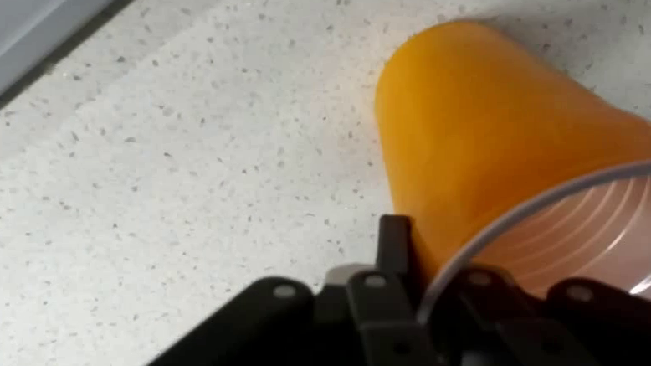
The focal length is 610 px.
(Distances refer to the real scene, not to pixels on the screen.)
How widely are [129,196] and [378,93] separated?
0.108 meters

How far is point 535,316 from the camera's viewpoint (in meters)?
0.117

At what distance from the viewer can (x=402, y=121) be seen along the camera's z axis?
0.190 m

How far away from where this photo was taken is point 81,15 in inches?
7.24

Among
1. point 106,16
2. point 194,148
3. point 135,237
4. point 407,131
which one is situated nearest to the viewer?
point 407,131

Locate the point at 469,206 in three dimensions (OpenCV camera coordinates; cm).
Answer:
(3.1, 0.5, 13.4)

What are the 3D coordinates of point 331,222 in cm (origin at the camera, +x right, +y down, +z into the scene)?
(0.2, 1.7, 26.9)

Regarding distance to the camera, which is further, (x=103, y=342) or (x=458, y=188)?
(x=103, y=342)

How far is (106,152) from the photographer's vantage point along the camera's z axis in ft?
0.760

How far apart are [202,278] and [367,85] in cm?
11.7

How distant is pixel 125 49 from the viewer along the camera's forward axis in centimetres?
20.9

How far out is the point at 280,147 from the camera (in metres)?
0.242

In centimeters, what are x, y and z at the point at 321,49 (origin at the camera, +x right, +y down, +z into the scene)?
(-0.2, -4.8, 22.1)

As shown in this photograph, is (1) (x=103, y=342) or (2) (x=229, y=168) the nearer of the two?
(2) (x=229, y=168)

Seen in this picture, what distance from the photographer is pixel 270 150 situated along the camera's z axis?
0.795 ft

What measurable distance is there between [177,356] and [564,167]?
0.082 m

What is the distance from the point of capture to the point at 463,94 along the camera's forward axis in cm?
16.9

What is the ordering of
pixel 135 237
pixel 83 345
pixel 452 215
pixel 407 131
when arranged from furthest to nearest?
pixel 83 345, pixel 135 237, pixel 407 131, pixel 452 215

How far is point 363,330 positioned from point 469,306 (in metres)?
0.028

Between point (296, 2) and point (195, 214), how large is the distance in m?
0.099

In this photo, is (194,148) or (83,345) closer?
(194,148)

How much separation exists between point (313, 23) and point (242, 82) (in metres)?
0.034

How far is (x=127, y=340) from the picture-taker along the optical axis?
0.293 m
